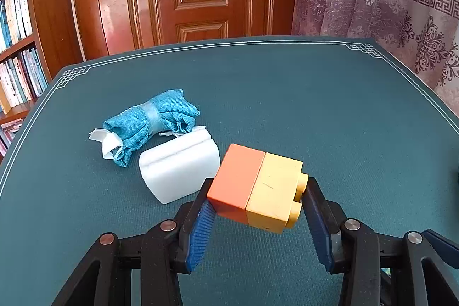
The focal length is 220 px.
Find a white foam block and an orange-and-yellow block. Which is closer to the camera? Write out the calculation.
White foam block: pixel (174, 168), depth ≈ 14.5 cm
Orange-and-yellow block: pixel (257, 188), depth ≈ 9.6 cm
Comparison: 9.6 < 14.5
Closer: orange-and-yellow block
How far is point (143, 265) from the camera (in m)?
0.052
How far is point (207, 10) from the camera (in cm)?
67.7
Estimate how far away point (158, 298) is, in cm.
4.1
